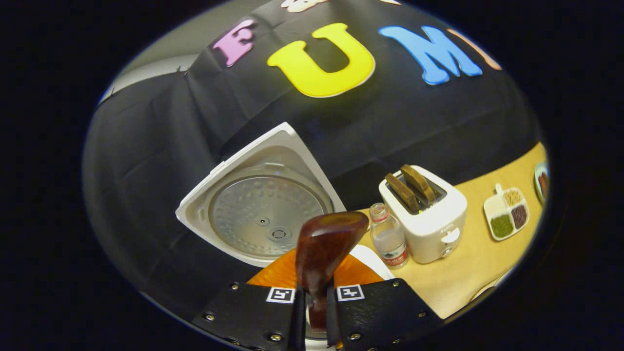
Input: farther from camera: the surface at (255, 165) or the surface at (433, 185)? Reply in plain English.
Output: Between the surface at (255, 165) and the surface at (433, 185), the more distant from the lens is the surface at (433, 185).
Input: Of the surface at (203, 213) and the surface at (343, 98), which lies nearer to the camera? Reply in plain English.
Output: Of the surface at (203, 213) and the surface at (343, 98), the one in front from the camera's view is the surface at (203, 213).
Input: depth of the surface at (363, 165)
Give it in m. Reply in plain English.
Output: The picture puts the surface at (363, 165) at a depth of 0.507 m.
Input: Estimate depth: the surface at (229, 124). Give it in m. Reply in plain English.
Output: Seen from the camera, the surface at (229, 124) lies at a depth of 0.575 m.
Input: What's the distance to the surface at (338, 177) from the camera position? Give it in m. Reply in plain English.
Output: Along the camera's viewing axis, the surface at (338, 177) is 0.559 m out.
